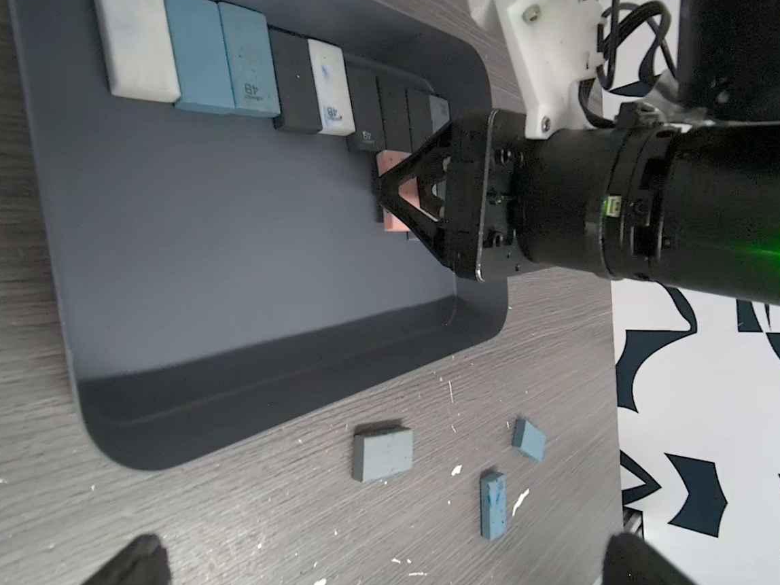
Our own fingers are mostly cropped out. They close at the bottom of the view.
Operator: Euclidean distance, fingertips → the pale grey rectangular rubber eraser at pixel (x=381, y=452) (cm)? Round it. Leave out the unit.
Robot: 19
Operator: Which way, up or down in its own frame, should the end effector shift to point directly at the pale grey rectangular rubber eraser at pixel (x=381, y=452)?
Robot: down
